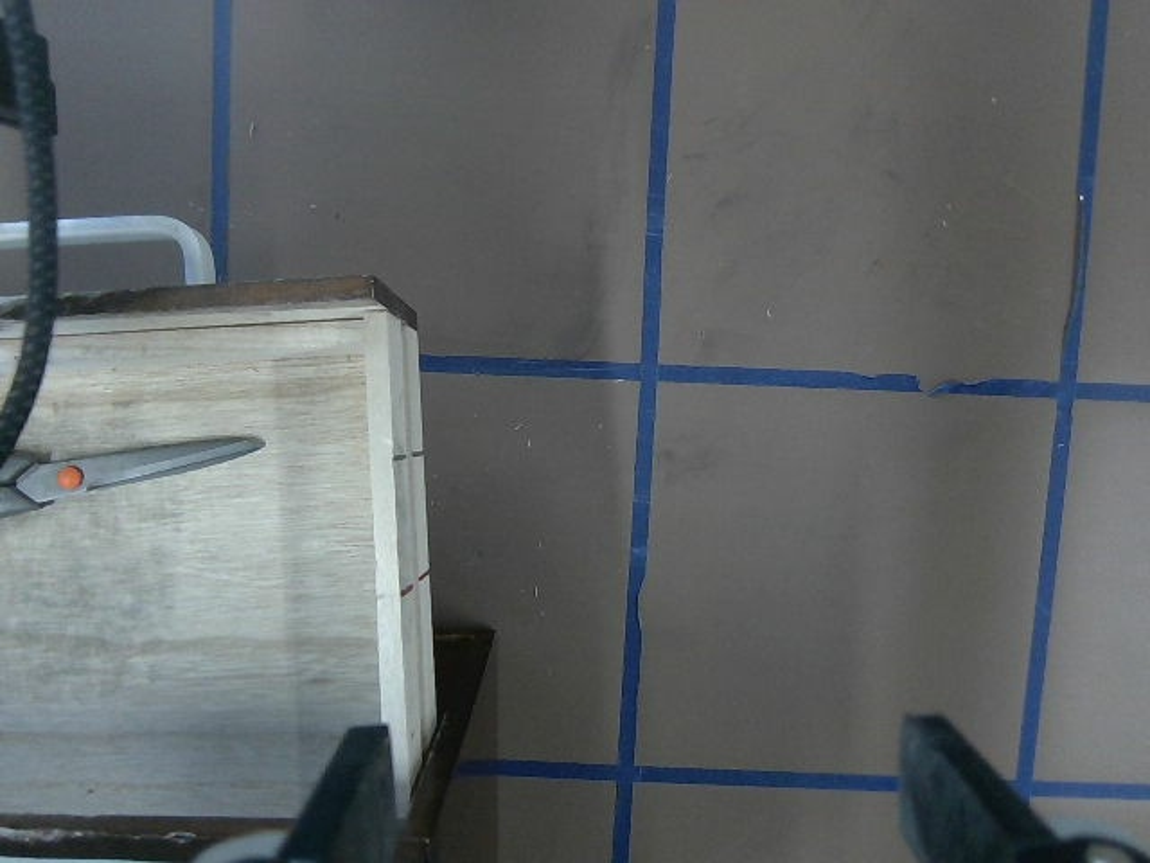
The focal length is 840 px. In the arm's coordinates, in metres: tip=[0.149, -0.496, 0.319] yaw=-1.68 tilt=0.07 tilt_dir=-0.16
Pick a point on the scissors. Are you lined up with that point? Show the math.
Scissors: at (33, 484)
Spot straight below the gripper: (603, 513)
Offset right in the image ≈ -0.247 m
Offset up in the image ≈ 0.033 m
Image right, in the arm's axes = (cos(yaw), sin(yaw)) = (cos(-1.68), sin(-1.68)) = (-0.109, -0.994)
Image up, in the arm's axes = (-sin(yaw), cos(yaw)) = (0.994, -0.109)
Move = offset right × image right + offset up × image up = -0.247 × (-0.109, -0.994) + 0.033 × (0.994, -0.109) = (0.060, 0.242) m
Target = tip + move = (0.149, -0.496) + (0.060, 0.242) = (0.209, -0.254) m
Length of the move = √(0.060² + 0.242²) = 0.249 m
Lined up (within 0.02 m)? 0.249 ≥ 0.02, so no
